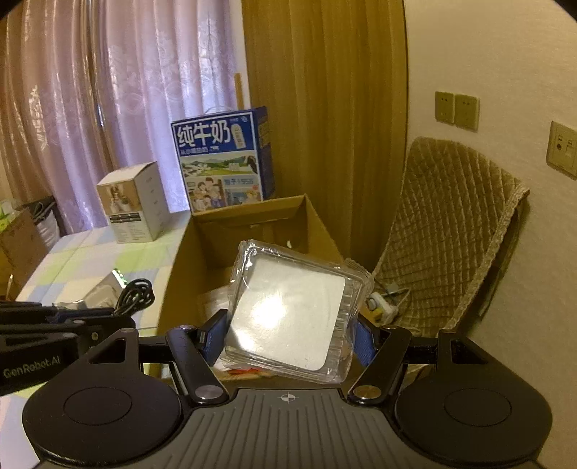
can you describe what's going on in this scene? a black gripper is holding a clear plastic container with a pale face in front of an open cardboard box. a table with a few items on it sits to the left, near sheer curtains. on the right there's a brown quilted item leaning by a plain wall with switch plates or sockets on it.
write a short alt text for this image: a robot gripper holds a clear plastic container in front of an open cardboard box in a room with curtains.
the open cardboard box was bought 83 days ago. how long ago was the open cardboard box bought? 83 days ago
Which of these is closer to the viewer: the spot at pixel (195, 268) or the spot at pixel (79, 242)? the spot at pixel (195, 268)
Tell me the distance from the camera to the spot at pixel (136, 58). 1052 millimetres
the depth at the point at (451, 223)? 583 millimetres
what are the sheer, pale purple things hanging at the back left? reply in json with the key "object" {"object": "curtains"}
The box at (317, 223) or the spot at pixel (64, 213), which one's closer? the box at (317, 223)
